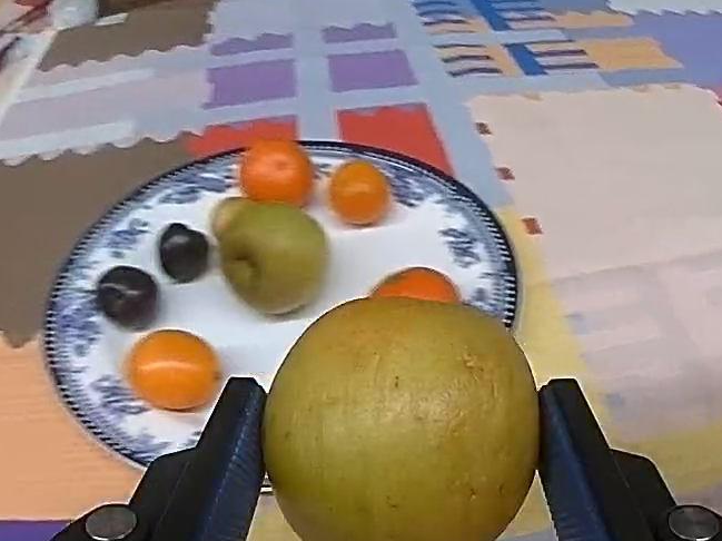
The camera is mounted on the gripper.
Question: I'd like to know the width of the green fruit at pixel column 269, row 249.
a. 99 millimeters
b. 214 millimeters
c. 21 millimeters
d. 46 millimeters
Answer: d.

Question: what is distance of the large yellow-green fruit at pixel column 398, row 440 to the camera
a. 47 millimeters
b. 23 millimeters
c. 207 millimeters
d. 99 millimeters
Answer: d.

Question: I'm trying to tell which is farther from the camera, the green fruit at pixel column 269, row 249 or the blue-patterned plate at pixel column 436, row 224.
a. the green fruit
b. the blue-patterned plate
Answer: b.

